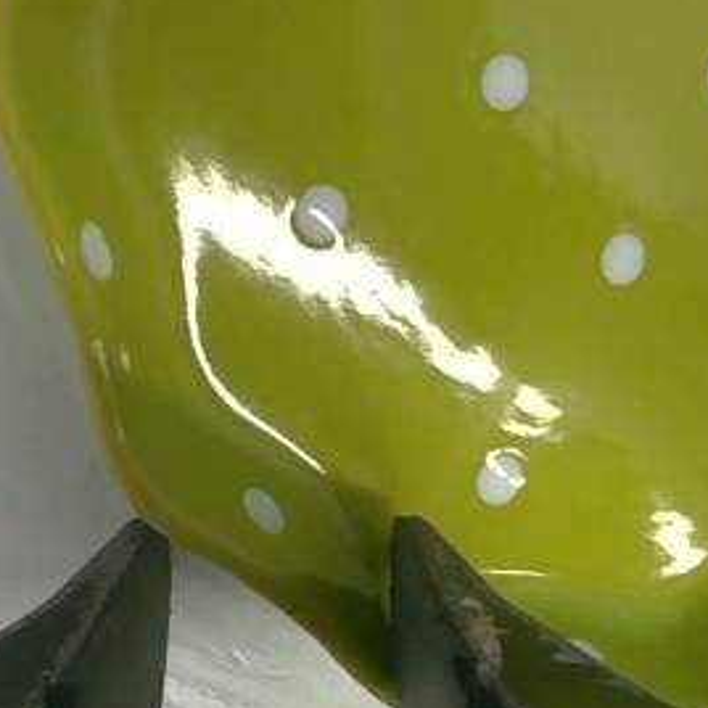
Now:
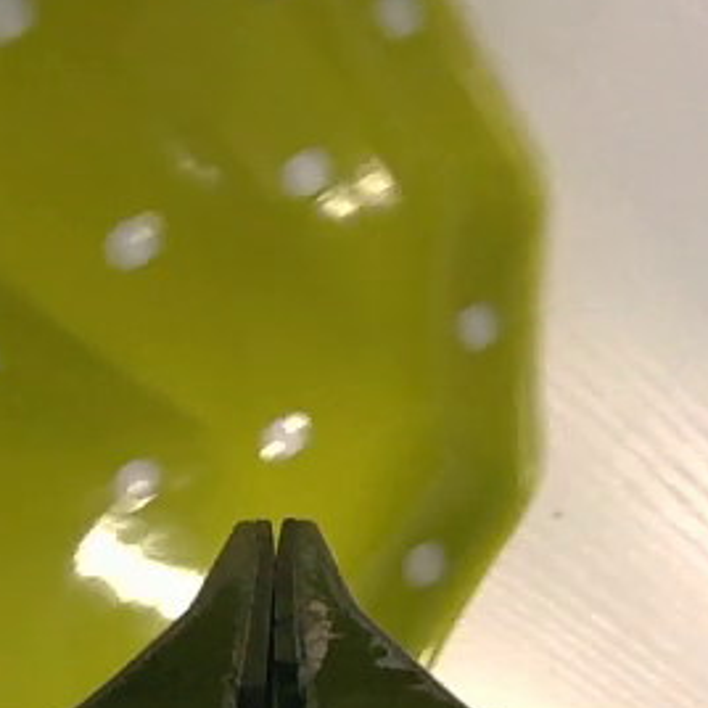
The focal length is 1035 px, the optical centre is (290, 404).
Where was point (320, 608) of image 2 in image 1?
on the gripper
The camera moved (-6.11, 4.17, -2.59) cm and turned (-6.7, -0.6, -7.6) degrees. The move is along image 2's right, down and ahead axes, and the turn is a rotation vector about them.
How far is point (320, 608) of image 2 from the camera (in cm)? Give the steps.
In image 1: it moves with the camera, so can't triangulate
Depth by eye: about 10.6 cm
